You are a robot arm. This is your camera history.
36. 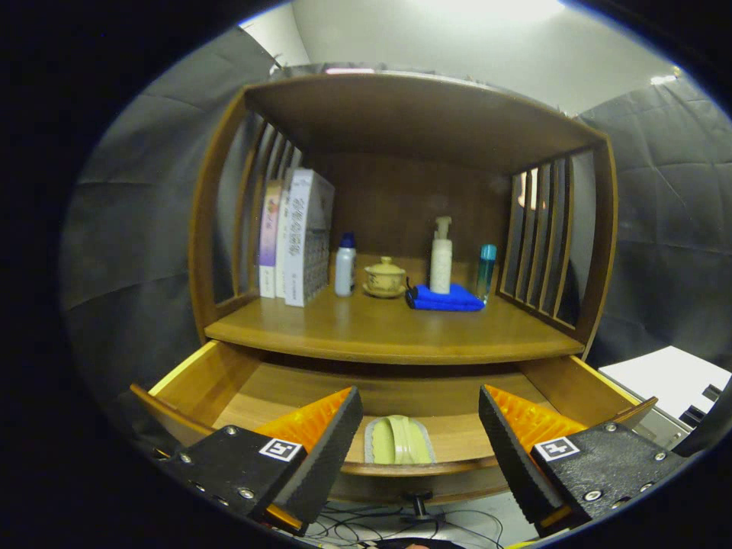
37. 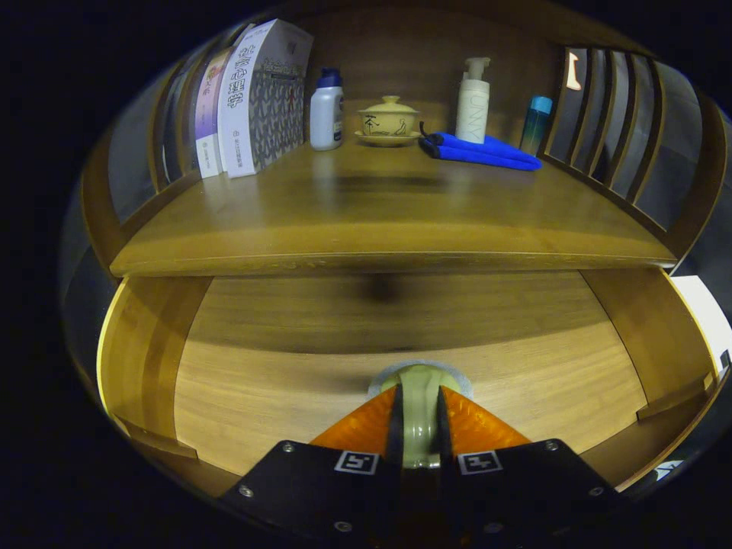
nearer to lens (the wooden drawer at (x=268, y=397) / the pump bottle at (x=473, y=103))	the wooden drawer
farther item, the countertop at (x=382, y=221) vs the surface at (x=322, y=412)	the surface at (x=322, y=412)
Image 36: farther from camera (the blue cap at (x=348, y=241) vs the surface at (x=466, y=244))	the surface at (x=466, y=244)
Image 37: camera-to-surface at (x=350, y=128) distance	33.0 cm
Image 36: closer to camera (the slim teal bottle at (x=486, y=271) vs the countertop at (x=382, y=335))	the countertop
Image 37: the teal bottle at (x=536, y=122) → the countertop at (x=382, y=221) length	33.2 cm
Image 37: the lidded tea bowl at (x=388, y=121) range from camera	23.9 cm
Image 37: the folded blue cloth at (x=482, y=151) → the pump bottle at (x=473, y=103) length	11.3 cm
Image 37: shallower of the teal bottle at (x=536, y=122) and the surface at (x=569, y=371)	the surface at (x=569, y=371)
